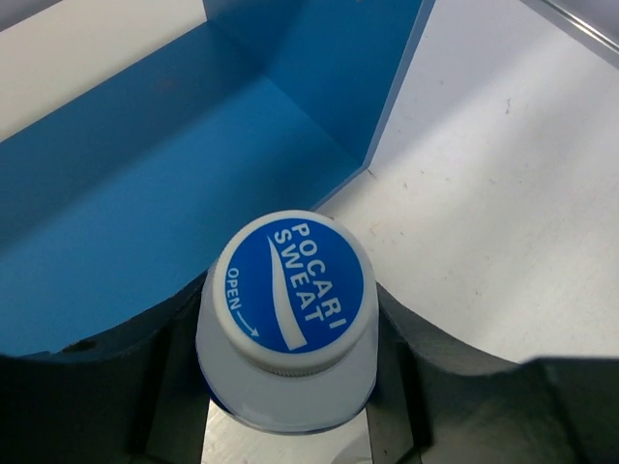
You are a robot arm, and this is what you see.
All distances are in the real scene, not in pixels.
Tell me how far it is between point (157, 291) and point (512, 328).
Somewhere around 25.5 centimetres.
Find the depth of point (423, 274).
It's 28.5 centimetres away.
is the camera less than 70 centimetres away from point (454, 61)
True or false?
true
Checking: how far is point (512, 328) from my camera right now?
It's roughly 27.5 centimetres from the lens.
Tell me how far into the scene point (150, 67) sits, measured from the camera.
Its depth is about 32.2 centimetres.
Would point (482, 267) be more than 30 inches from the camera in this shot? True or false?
false
